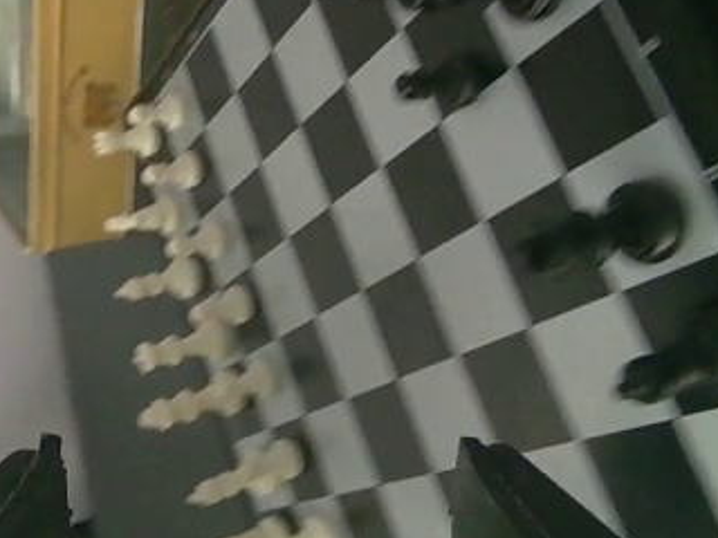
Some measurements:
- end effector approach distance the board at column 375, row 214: 0.18 m
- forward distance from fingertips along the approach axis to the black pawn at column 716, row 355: 0.08 m
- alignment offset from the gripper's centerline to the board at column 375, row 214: Right: 0.04 m, down: 0.06 m
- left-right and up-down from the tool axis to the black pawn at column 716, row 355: Right: 0.10 m, down: 0.04 m
